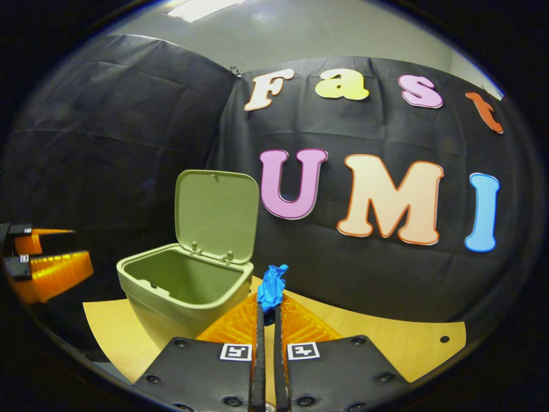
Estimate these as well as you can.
The real-world distance between the surface at 138,117 and the surface at 289,193 is approximately 837 mm.
The actual distance between the surface at 114,187 and the surface at 380,284 is close to 1205 mm.
Looking through the camera, the surface at 138,117 is about 585 mm away.
